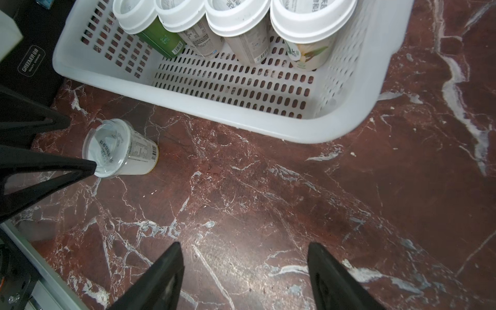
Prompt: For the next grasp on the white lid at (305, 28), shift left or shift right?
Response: Easy: right.

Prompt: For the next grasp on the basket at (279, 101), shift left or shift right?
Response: Easy: right.

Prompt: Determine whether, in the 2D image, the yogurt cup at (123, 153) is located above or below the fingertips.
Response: In the 2D image, the yogurt cup at (123, 153) is above the fingertips.

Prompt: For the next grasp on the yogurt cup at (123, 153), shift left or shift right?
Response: Easy: left.

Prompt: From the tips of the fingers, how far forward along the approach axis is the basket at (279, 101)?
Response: The basket at (279, 101) is 16.4 centimeters ahead.

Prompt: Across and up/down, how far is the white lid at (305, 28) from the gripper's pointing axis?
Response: It's 5.0 centimeters right and 10.9 centimeters up.

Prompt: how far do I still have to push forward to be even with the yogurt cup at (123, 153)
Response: Approx. 12.3 centimeters.

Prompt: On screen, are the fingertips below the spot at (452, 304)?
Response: No.

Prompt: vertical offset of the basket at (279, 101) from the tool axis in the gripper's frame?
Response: Move 4.2 centimeters up.

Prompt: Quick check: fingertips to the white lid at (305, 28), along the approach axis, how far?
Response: Approximately 11.1 centimeters.

